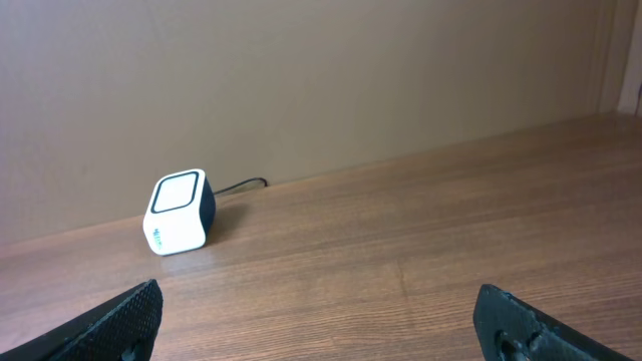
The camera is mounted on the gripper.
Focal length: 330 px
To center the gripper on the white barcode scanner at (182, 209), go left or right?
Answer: I'm going with left.
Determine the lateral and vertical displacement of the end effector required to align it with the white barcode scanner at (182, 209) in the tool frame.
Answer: The gripper should go 0.206 m to the left and 0.171 m down.
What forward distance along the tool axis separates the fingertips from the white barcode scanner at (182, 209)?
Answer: About 0.350 m, forward only.
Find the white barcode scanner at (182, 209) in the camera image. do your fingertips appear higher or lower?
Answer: In the camera image, the fingertips appear lower than the white barcode scanner at (182, 209).
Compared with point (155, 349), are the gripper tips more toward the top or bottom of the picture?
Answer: The gripper tips are closer to the top edge than point (155, 349).
